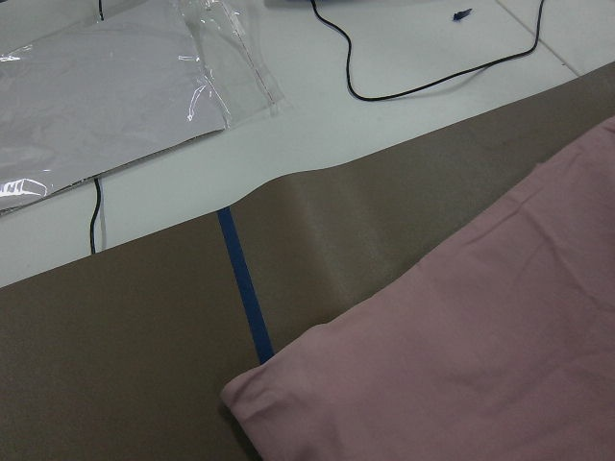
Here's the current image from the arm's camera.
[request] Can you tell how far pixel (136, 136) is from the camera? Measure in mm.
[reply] 541 millimeters
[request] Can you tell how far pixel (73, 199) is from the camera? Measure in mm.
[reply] 507 millimeters
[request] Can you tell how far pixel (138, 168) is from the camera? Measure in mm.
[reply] 519 millimeters
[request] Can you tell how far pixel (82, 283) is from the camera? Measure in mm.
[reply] 322 millimeters
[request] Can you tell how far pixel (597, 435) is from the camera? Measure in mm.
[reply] 228 millimeters
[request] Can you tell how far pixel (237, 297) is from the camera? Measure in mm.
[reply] 299 millimeters
